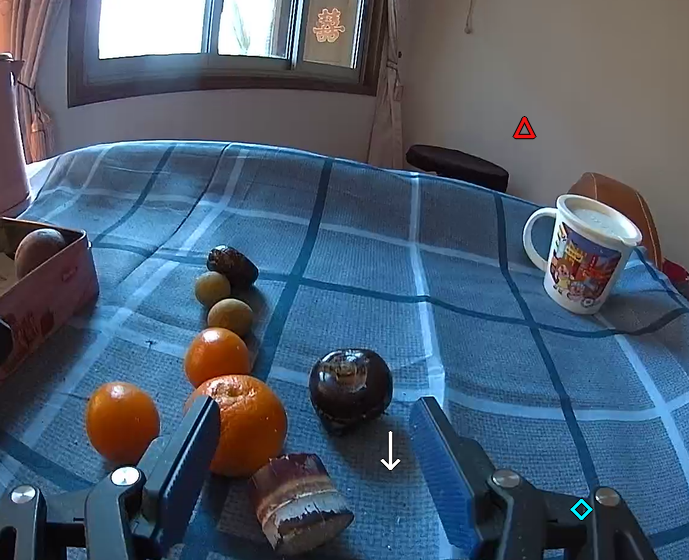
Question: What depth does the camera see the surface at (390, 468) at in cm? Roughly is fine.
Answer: It's about 16cm away.

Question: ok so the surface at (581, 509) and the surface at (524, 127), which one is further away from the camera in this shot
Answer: That's the surface at (524, 127).

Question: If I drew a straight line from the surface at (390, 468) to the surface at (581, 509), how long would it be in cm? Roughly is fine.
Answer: ~11cm

